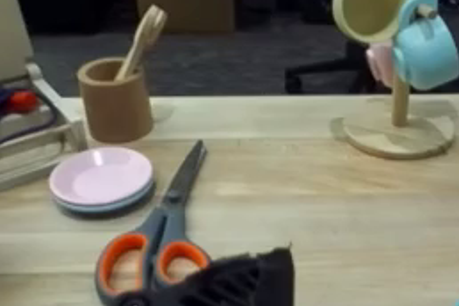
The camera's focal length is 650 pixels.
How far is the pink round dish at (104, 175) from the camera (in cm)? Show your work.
Actual size: about 7.9 cm
Opposite edges: (50, 177), (152, 177)
Size in pixels = 152 - 50 = 102 px
Distance = focal length * actual size / size in pixels = 650 * 7.9 / 102 = 50.3 cm
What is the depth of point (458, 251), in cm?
46.1
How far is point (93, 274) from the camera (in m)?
0.444
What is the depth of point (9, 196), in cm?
52.0
